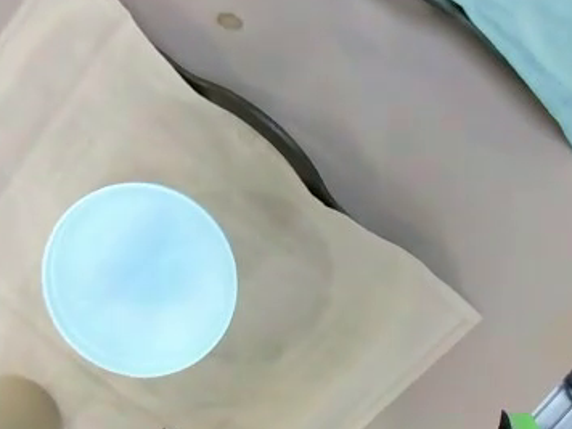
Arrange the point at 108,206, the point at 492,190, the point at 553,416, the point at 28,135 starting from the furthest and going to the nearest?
the point at 553,416, the point at 492,190, the point at 28,135, the point at 108,206

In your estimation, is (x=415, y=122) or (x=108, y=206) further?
(x=415, y=122)

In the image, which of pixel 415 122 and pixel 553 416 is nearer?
pixel 415 122

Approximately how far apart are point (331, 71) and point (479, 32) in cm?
9.7

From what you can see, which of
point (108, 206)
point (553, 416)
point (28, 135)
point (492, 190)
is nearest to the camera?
point (108, 206)

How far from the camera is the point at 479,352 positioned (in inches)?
15.73

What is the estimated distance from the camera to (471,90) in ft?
1.211

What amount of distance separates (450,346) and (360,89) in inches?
7.51

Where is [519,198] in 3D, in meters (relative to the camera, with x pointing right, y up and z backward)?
(0.162, 0.012, -0.382)

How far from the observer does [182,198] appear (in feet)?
1.033

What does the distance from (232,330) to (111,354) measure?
8.5 cm

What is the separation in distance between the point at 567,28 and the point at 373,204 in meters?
0.182

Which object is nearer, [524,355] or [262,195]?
[262,195]

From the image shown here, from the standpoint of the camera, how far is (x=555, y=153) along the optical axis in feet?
1.242

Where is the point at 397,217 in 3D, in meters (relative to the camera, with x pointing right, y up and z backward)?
(0.074, -0.002, -0.381)

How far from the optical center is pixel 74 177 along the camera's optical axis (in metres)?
0.358

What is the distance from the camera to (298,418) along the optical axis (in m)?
0.381

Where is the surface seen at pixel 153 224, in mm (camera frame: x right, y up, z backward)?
(-74, -5, -319)

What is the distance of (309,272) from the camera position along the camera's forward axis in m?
0.372

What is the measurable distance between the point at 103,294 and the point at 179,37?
0.166 m

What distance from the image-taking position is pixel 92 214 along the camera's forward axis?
0.315 meters

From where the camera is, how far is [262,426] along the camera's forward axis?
384 mm

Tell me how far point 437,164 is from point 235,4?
168 millimetres
